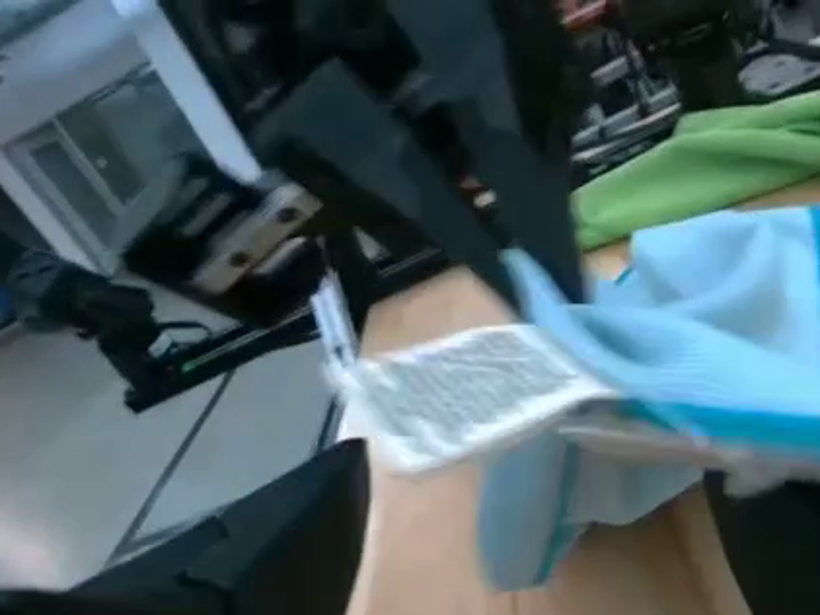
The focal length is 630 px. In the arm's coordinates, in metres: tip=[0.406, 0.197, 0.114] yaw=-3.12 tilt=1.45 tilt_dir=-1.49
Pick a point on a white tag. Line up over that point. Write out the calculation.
White tag: at (466, 392)
Going straight down, the gripper lands at: (537, 460)
Offset right in the picture ≈ -0.002 m
Offset up in the picture ≈ -0.009 m (as if seen from straight overhead; perspective puts the point's pixel above the landing spot)
Picture right, in the arm's axes = (cos(yaw), sin(yaw)) = (cos(-3.12), sin(-3.12)) = (-1.000, -0.022)
Picture up, in the arm's axes = (-sin(yaw), cos(yaw)) = (0.022, -1.000)
Move = offset right × picture right + offset up × picture up = -0.002 × (-1.000, -0.022) + (-0.009) × (0.022, -1.000) = (0.002, 0.009) m
New position = tip + move = (0.406, 0.197) + (0.002, 0.009) = (0.408, 0.206) m
Distance to move = √(0.002² + 0.009²) = 0.009 m
Lined up already (within 0.02 m)? 0.009 < 0.02, so yes
